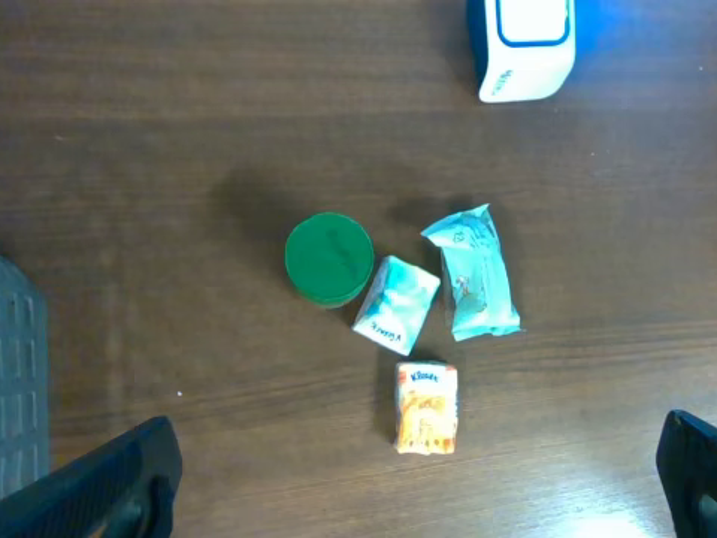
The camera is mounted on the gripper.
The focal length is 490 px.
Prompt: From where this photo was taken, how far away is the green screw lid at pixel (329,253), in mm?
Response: 361 mm.

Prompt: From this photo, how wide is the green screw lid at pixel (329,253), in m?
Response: 0.065 m.

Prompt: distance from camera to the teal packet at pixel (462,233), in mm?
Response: 420 mm.

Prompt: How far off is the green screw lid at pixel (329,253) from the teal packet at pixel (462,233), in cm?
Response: 12.0 cm.

